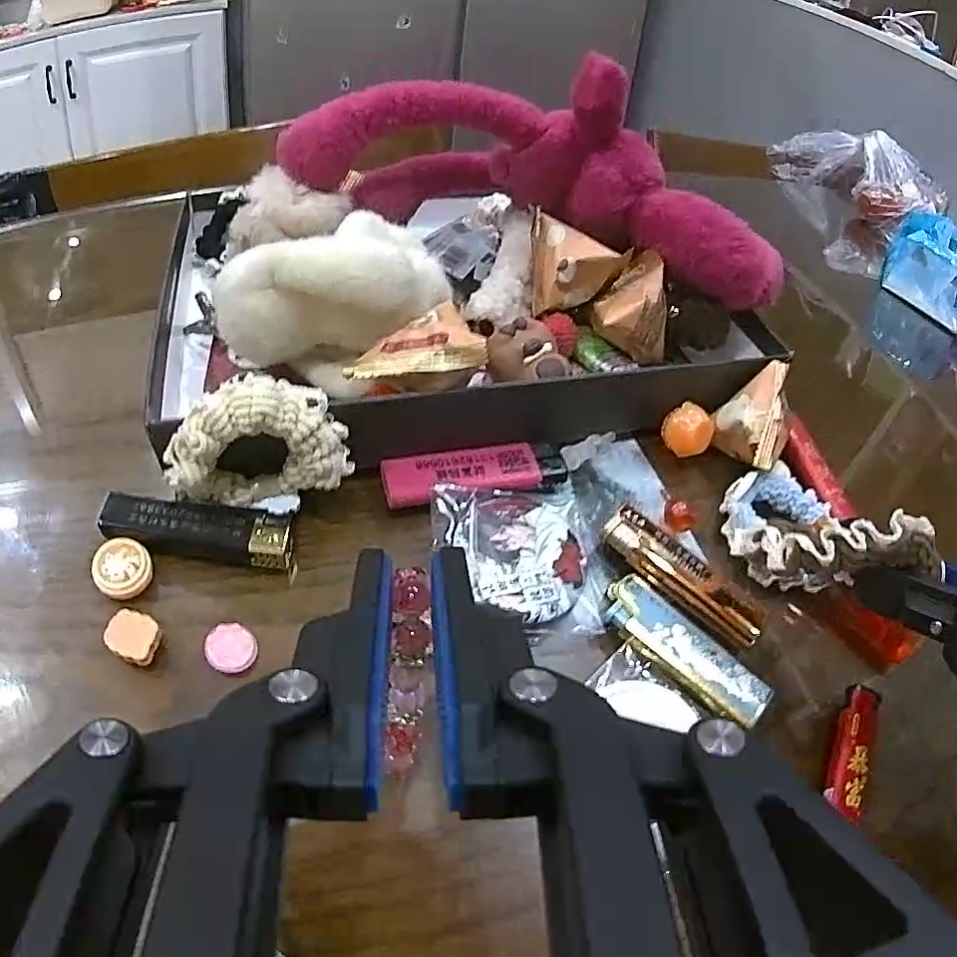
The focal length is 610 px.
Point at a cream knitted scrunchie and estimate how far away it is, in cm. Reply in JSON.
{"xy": [252, 402], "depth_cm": 20.8}
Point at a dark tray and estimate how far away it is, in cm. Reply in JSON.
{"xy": [562, 411], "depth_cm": 26.1}
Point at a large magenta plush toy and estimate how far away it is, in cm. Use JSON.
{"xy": [573, 163], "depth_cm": 29.7}
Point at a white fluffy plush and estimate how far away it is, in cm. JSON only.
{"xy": [307, 303], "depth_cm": 24.6}
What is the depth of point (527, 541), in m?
0.23
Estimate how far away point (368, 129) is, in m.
0.29
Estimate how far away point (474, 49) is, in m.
1.15
